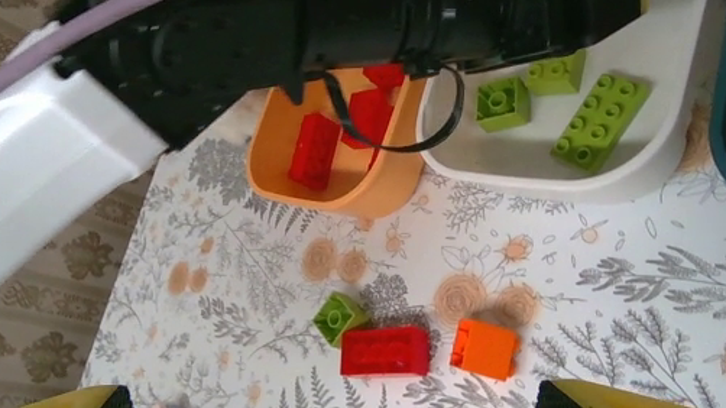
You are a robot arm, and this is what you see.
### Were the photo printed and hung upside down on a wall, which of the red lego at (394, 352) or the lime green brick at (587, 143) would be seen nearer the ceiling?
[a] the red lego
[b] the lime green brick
a

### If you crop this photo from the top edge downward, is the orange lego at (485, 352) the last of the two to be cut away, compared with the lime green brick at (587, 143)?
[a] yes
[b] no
a

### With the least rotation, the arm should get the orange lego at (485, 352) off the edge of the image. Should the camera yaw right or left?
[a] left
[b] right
a

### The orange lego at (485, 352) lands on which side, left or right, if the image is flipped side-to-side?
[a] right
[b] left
b

